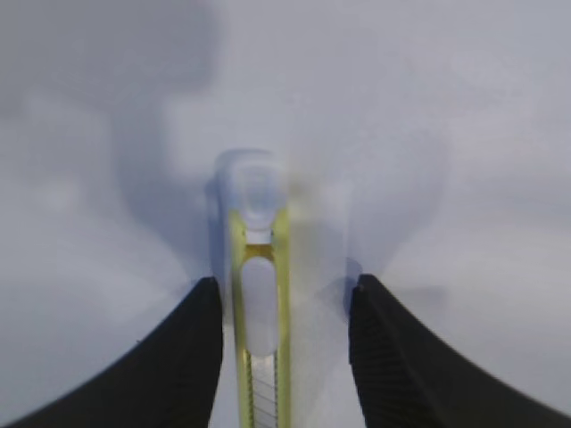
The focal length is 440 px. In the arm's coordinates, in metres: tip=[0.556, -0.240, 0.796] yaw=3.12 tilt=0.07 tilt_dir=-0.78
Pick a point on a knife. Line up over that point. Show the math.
Knife: pixel (257, 338)
Going straight down, the gripper lands at: (282, 288)
Gap right in the picture ~ -0.006 m
Gap up in the picture ~ -0.008 m
Picture right, in the arm's axes = (cos(yaw), sin(yaw)) = (cos(3.12), sin(3.12)) = (-1.000, 0.022)
Picture up, in the arm's axes = (-sin(yaw), cos(yaw)) = (-0.022, -1.000)
Move = gap right * picture right + gap up * picture up = -0.006 * (-1.000, 0.022) + (-0.008) * (-0.022, -1.000) = (0.006, 0.008) m
Target = tip + move = (0.556, -0.240) + (0.006, 0.008) = (0.562, -0.232) m
Distance to move = sqrt(0.006**2 + 0.008**2) = 0.010 m
Lined up before moving (within 0.02 m)? 0.010 < 0.02, so yes
